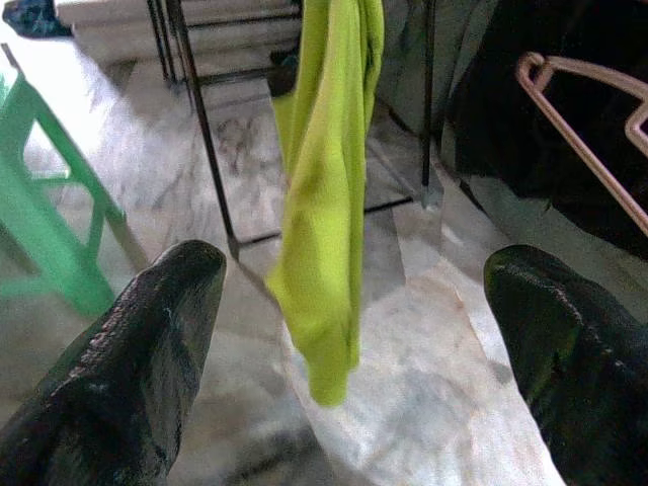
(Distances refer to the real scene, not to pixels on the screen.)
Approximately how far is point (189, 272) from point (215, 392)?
77.5 cm

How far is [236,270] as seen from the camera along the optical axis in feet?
3.065

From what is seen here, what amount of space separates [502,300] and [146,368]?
73 millimetres

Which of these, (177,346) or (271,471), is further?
(271,471)

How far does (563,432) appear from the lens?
0.071 meters

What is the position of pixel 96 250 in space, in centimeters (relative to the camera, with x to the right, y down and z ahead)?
(-49.7, 1.5, 88.2)

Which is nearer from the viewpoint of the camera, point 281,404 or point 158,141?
point 281,404

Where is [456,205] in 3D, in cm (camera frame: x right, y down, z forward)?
(34.2, -10.3, 110.8)

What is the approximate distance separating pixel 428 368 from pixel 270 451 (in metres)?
0.334

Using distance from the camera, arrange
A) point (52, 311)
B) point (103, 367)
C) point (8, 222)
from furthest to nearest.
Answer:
point (52, 311), point (8, 222), point (103, 367)

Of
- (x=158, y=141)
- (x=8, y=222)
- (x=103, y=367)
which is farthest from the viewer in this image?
(x=158, y=141)

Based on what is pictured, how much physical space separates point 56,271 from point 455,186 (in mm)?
969

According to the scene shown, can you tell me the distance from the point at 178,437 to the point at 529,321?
0.072 meters

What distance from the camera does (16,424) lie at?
5.4 cm

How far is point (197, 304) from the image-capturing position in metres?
0.080

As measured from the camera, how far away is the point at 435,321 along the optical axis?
2.893 ft

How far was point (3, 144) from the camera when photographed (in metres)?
0.626

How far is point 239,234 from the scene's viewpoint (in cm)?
100.4

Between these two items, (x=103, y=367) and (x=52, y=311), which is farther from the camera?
(x=52, y=311)

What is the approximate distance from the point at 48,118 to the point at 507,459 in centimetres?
105.1

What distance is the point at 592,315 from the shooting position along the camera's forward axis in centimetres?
6.7

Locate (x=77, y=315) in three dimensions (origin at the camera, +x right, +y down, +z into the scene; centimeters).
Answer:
(-52.6, 15.1, 86.0)

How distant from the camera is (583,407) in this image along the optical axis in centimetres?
6.6
